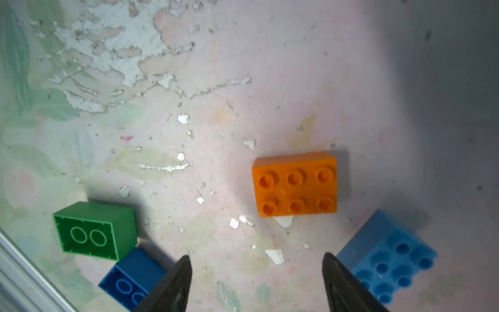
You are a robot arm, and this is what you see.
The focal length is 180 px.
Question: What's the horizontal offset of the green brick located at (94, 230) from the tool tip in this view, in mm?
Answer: Left 117 mm

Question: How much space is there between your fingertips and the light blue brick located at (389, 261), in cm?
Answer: 8.4 cm

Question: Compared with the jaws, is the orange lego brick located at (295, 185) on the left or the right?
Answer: Right

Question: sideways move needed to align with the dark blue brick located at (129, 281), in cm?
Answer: Left 10.1 cm

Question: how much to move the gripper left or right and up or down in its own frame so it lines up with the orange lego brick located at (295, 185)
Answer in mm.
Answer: Right 24 mm, up 32 mm

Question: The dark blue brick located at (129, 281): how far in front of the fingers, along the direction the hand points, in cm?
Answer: 2.3 cm

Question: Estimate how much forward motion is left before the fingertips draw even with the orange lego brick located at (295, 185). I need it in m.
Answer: 0.022 m

